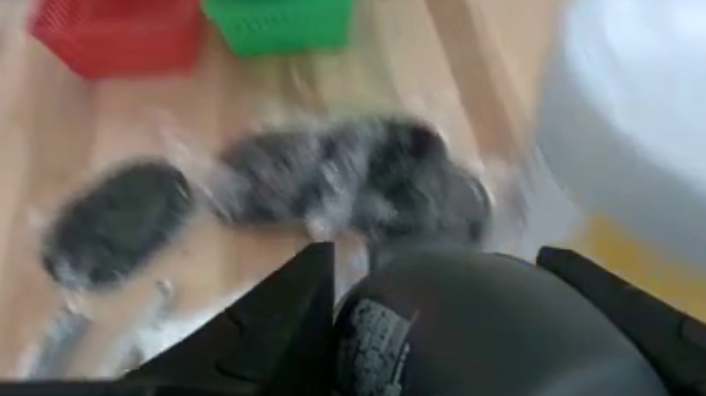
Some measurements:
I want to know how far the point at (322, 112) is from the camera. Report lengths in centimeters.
41.4 cm

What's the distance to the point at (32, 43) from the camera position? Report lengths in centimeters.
47.7 cm

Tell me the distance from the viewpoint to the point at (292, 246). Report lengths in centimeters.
35.5 cm

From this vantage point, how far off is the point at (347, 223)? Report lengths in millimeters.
352 mm

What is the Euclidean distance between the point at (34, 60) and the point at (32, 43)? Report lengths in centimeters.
2.4 cm

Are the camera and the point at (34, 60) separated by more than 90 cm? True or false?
False

